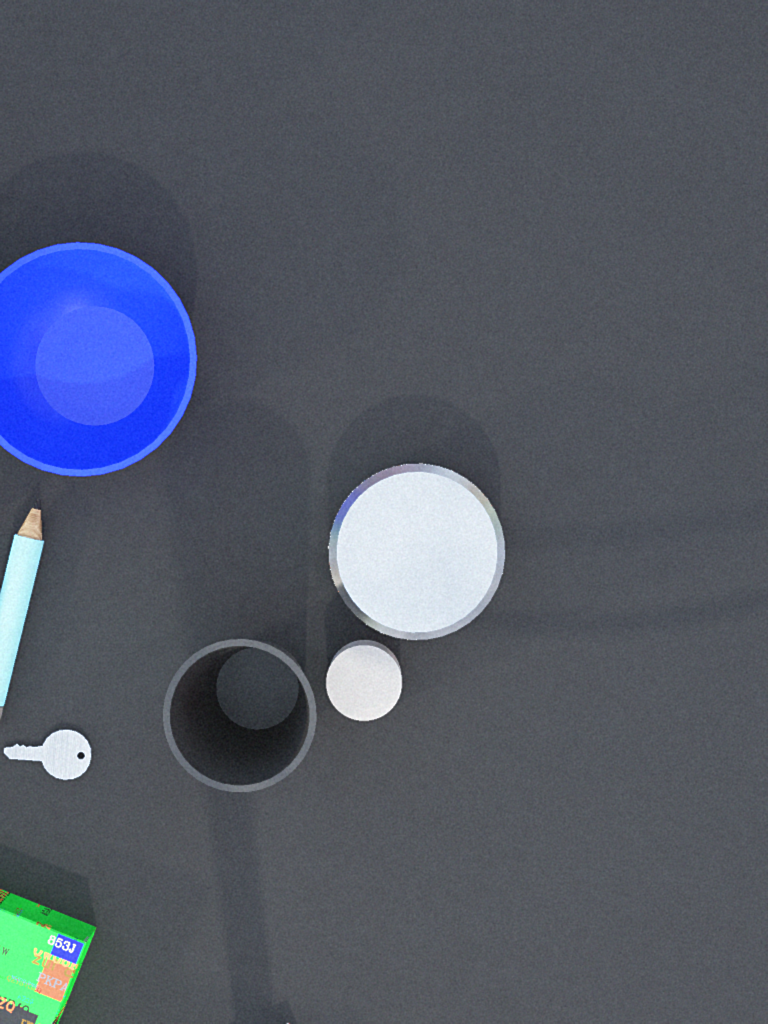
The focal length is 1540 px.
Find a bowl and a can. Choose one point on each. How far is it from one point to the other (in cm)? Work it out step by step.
Bowl: pixel (90, 359), depth ~ 77.0 cm
Can: pixel (416, 551), depth ~ 74.0 cm
Gap in the image plane ~ 18.8 cm
Depth gap = 77.0 - 74.0 = 3.0 cm
Total distance = sqrt(gap in the image plane**2 + depth gap**2) = sqrt(18.8**2 + 3.0**2) = 19.0 cm
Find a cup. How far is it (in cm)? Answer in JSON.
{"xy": [240, 715], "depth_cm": 77.2}
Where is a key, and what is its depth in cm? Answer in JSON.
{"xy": [57, 753], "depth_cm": 77.3}
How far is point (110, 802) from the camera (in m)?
0.777
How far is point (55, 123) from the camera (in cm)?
77.2
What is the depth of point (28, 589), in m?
0.764
